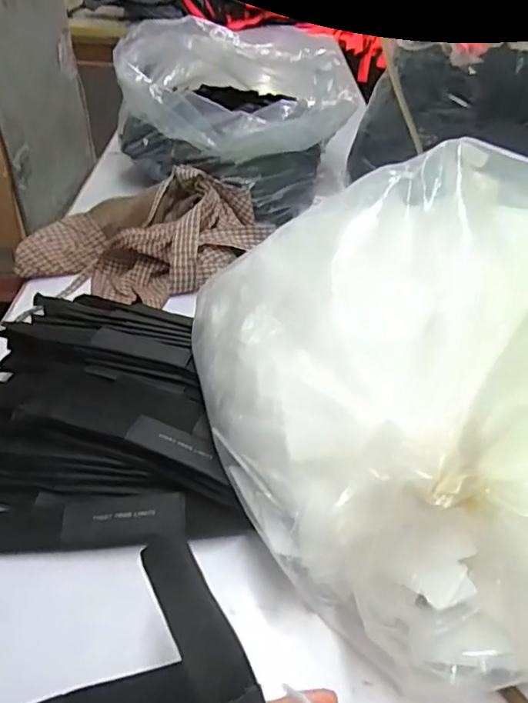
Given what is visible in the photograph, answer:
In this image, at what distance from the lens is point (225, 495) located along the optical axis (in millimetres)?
477

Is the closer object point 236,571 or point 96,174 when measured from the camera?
point 236,571

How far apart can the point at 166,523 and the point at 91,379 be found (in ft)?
0.565

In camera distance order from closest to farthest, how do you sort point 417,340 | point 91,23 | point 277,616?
1. point 417,340
2. point 277,616
3. point 91,23

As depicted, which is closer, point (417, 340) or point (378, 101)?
point (417, 340)

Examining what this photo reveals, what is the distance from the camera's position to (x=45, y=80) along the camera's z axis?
2.696 ft

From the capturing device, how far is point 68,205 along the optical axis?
0.928 meters

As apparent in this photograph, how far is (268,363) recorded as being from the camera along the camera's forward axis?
0.446 m

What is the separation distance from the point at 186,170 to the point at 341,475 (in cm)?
55.5

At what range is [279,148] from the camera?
0.891 metres

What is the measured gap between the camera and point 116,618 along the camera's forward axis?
0.435 m

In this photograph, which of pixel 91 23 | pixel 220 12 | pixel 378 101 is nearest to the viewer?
pixel 378 101

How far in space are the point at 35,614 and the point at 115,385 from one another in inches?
8.41

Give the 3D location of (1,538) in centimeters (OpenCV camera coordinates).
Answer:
(-22.6, 16.0, 47.2)

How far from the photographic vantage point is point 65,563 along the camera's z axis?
0.459 m

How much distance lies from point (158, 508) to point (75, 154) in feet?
2.388

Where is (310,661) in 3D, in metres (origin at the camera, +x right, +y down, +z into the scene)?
(0.036, 0.238, 0.421)

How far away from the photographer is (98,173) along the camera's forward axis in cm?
103.2

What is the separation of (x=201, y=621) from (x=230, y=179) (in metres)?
0.727

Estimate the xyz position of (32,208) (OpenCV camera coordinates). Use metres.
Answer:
(-0.331, -0.206, 0.787)

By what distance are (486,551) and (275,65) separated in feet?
3.049

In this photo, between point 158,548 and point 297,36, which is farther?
point 297,36

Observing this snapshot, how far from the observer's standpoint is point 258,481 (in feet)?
1.473
